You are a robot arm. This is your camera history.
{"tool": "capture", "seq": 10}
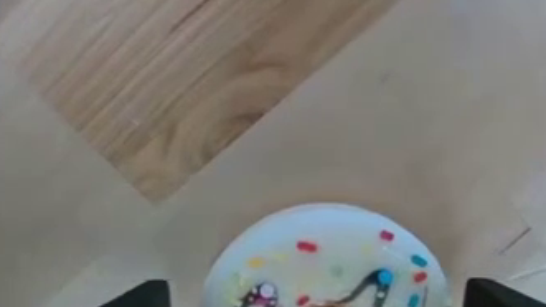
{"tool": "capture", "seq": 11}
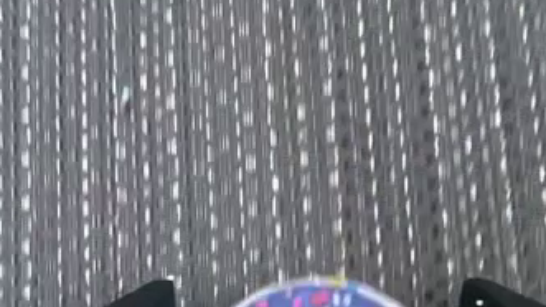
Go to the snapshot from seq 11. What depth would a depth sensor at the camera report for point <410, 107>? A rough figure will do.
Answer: 121 mm
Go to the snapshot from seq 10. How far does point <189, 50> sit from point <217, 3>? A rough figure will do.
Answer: 10 mm
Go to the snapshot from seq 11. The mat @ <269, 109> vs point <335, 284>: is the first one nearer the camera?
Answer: No
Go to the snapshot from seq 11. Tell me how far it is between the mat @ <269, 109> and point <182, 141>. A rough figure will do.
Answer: 21 mm
